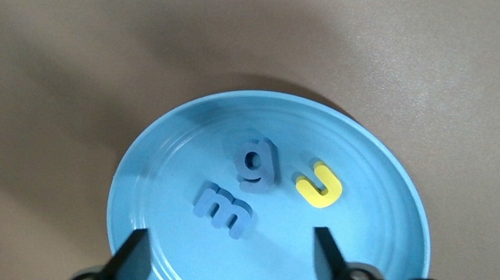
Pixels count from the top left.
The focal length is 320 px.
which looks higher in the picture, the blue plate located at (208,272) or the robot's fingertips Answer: The robot's fingertips.
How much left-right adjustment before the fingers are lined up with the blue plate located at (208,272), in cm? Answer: 2.1 cm left.
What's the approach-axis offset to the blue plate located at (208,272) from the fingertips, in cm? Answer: Approx. 5.7 cm.
